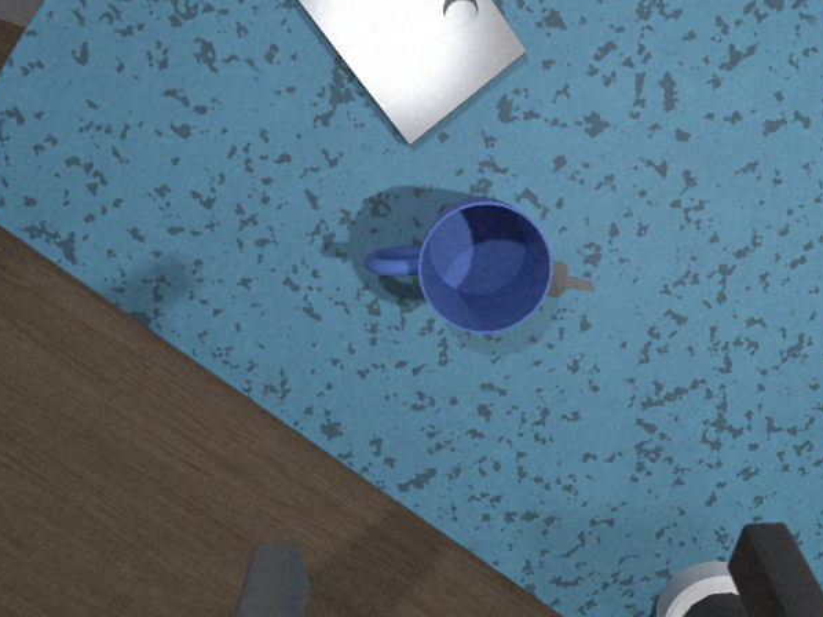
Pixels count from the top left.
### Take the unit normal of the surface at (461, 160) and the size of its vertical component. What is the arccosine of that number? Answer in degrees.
0

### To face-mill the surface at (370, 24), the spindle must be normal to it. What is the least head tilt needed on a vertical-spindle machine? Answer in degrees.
0

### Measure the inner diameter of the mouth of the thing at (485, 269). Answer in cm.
7.3

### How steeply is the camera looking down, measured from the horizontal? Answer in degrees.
75

